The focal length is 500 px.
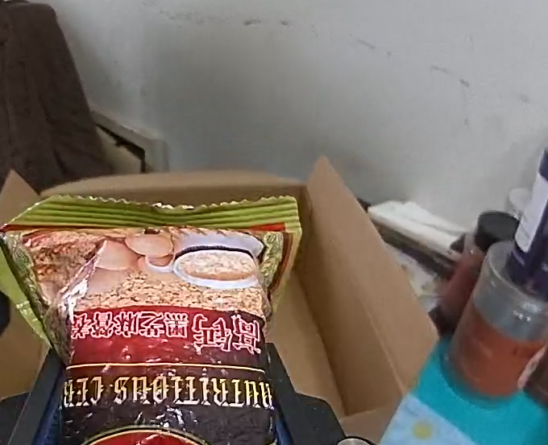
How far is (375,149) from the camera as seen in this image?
0.635 meters

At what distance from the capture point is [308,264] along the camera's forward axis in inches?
17.34

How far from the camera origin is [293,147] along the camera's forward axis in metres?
0.736

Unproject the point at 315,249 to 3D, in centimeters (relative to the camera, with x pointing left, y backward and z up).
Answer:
(-3.5, -42.0, -2.3)

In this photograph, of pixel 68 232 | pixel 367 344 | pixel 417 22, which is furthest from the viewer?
pixel 417 22

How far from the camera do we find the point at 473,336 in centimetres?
36.3

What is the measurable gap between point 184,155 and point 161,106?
10.9 cm

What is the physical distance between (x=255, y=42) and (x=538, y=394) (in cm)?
59.4

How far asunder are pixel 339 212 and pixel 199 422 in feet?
1.010

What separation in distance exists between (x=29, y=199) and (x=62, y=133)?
1.876 feet

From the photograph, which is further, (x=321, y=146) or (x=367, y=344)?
(x=321, y=146)

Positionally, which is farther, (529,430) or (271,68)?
(271,68)

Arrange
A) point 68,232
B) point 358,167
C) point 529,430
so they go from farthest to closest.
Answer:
point 358,167, point 529,430, point 68,232

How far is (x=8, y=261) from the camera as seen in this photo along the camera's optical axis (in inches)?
4.25

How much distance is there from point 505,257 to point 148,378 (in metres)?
0.339

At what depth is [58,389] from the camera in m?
0.087

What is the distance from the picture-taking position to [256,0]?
67.8cm

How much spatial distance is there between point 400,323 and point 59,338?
230mm

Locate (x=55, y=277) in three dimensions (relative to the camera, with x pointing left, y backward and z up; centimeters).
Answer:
(4.6, -9.8, -1.2)

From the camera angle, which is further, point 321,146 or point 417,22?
point 321,146

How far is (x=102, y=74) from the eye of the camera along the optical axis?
3.457ft

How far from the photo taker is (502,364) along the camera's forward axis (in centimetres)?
34.7

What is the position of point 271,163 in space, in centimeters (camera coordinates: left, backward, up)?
(0.2, -77.9, 9.2)
